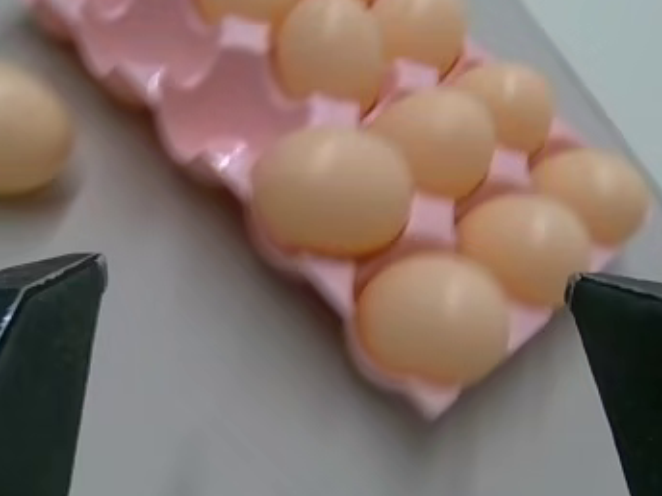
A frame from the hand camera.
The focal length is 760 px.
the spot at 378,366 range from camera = 215 millimeters.
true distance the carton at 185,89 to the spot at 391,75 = 75 millimeters.
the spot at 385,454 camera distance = 217 millimeters.
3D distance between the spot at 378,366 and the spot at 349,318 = 16 millimeters.
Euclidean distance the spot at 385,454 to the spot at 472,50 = 169 millimeters.
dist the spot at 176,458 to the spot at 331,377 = 54 millimeters.
